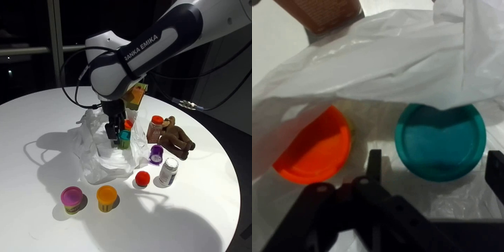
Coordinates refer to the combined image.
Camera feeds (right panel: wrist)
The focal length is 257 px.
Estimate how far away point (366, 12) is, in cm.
19.8
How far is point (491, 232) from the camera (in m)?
0.09
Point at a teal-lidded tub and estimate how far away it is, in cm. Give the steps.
Location: (441, 143)
Endpoints: (395, 142), (485, 143)
Apparent span = sqrt((485 - 395)^2 + (143 - 142)^2) = 90 px
Physical span ≈ 5.8 cm
Depth = focal length * physical span / apparent span = 257 * 5.8 / 90 = 16.6 cm
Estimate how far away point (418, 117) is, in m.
0.17
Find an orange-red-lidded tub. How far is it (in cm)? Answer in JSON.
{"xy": [322, 157], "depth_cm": 17.9}
